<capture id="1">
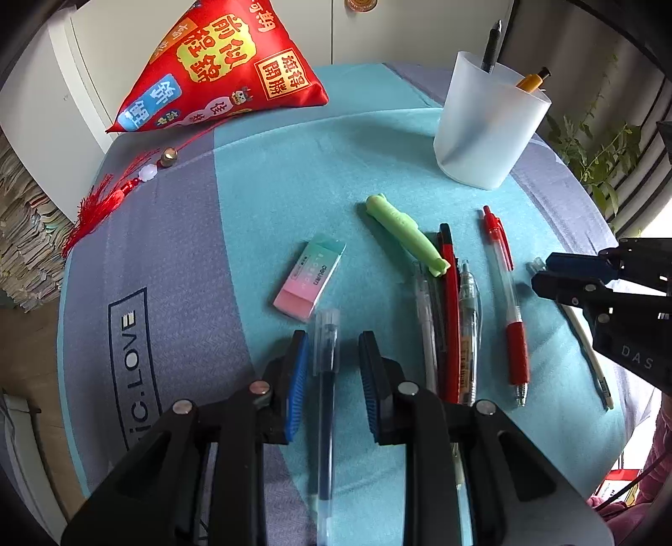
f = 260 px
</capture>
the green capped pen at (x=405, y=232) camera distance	14.2 cm
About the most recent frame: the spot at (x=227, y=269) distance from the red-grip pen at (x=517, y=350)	17.7 cm
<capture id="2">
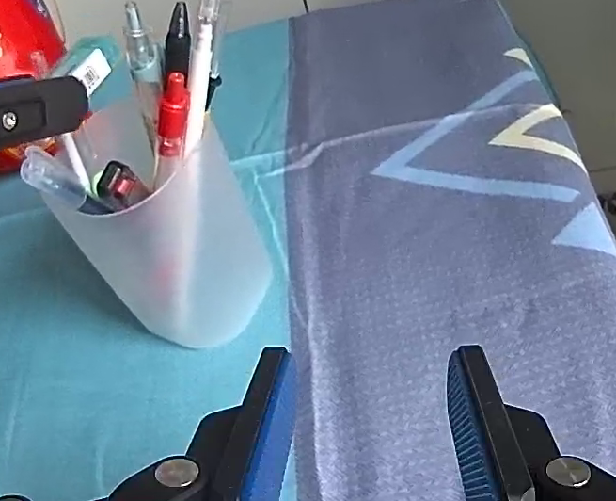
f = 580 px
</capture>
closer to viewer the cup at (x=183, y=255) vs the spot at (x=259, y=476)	The spot at (x=259, y=476)
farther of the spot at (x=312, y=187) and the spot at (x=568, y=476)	The spot at (x=312, y=187)
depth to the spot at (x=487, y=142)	30.0 cm
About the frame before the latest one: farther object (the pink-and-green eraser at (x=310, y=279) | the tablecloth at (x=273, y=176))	The tablecloth
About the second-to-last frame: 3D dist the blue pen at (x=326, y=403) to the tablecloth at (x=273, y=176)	15.4 cm
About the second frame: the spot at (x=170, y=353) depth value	26.9 cm
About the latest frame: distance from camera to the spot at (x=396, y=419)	22.1 cm
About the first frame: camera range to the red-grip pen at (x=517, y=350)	11.7 cm
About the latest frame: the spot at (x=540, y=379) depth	21.5 cm
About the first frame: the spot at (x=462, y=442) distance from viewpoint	6.4 cm
